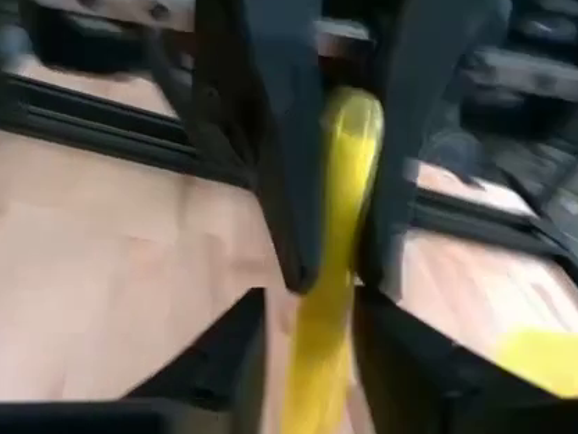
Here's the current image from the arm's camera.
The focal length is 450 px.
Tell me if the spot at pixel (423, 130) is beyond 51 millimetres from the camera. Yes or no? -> yes
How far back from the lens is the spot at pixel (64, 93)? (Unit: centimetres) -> around 43.7 centimetres
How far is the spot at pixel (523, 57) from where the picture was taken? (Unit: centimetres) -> around 15.4 centimetres
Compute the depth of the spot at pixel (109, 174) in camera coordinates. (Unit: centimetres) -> around 40.6 centimetres
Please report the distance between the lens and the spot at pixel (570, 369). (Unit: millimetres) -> around 486 millimetres
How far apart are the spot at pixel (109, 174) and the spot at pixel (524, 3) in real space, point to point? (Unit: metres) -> around 0.355 metres
